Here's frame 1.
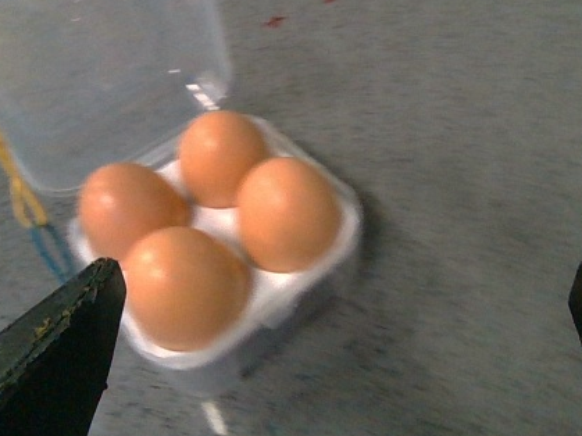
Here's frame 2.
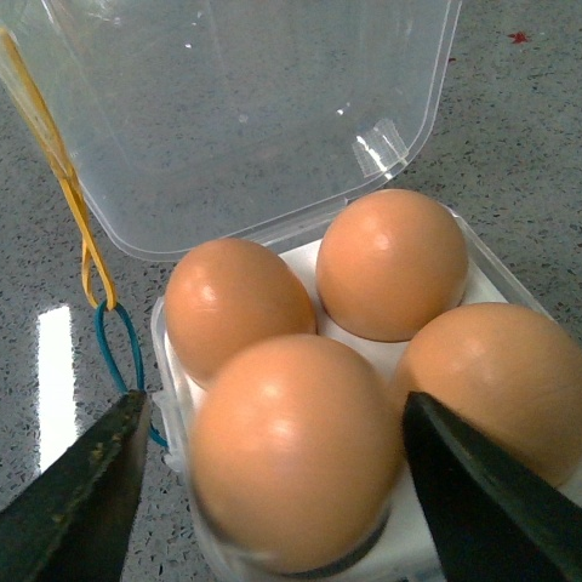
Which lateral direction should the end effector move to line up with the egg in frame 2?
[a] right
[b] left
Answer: [a]
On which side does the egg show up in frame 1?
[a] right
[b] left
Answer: [b]
